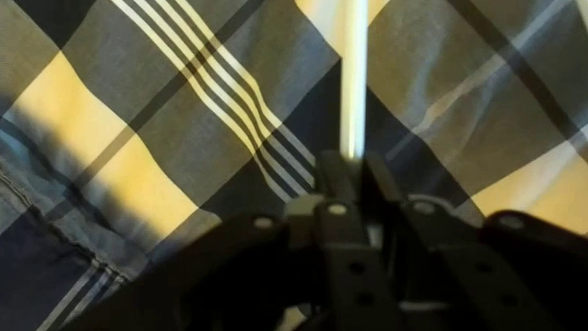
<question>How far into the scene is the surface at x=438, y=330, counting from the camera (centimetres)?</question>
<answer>9.4 cm or so.</answer>
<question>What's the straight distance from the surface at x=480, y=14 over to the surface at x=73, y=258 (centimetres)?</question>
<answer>30.9 cm</answer>
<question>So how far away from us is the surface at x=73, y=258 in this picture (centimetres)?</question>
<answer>Looks like 35.2 cm.</answer>
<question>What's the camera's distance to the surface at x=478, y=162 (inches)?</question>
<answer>It's 14.5 in away.</answer>
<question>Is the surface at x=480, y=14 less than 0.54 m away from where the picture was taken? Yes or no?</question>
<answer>Yes.</answer>
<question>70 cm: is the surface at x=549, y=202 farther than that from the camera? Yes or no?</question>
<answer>No.</answer>
